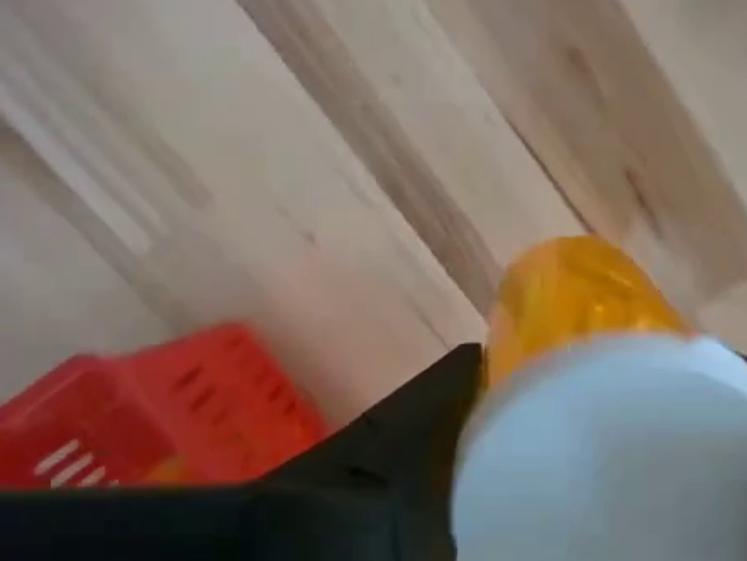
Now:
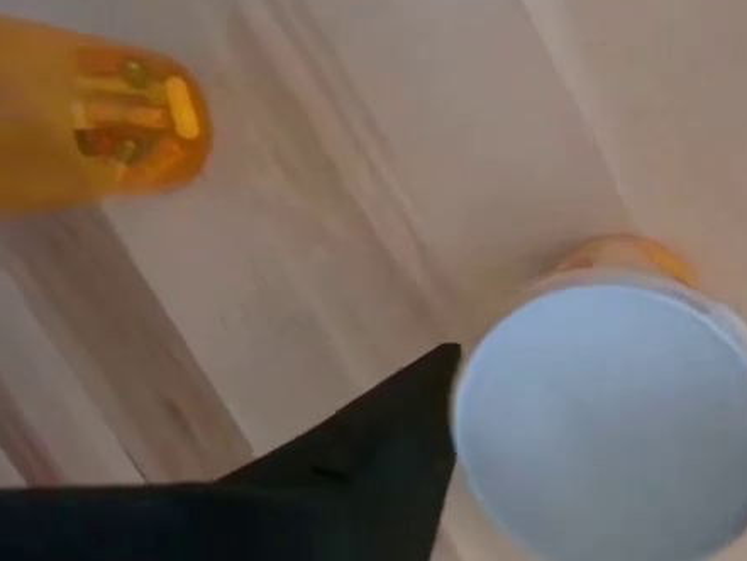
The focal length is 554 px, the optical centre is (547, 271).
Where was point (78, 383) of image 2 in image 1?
[455, 45]
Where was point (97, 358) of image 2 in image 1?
[480, 5]
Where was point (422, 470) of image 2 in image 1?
on the gripper
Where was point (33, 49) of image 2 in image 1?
out of view
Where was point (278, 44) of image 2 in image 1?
out of view
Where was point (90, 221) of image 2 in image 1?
out of view
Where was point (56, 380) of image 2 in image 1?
[427, 47]
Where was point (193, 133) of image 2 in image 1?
out of view
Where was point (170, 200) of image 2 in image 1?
out of view
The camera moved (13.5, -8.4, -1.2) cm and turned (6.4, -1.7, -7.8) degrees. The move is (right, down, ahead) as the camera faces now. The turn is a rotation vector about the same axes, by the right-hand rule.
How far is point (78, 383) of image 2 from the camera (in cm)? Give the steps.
Same point in image 1: (455, 45)
Lens distortion: too large to triangulate
Depth: about 17.3 cm
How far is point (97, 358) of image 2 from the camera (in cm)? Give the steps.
Same point in image 1: (480, 5)
Lens distortion: too large to triangulate
Depth: about 17.0 cm
